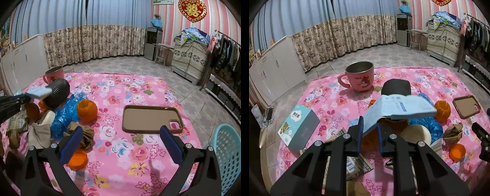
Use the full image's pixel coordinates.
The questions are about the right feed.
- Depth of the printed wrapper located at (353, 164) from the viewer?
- Approximately 12.7 cm.
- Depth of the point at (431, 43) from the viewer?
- Approximately 147.9 cm.
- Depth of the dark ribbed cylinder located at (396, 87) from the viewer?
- Approximately 17.3 cm.
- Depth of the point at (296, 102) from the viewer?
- Approximately 100.0 cm.
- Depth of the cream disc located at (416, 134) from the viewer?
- Approximately 12.9 cm.
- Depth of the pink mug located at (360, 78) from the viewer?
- Approximately 23.0 cm.
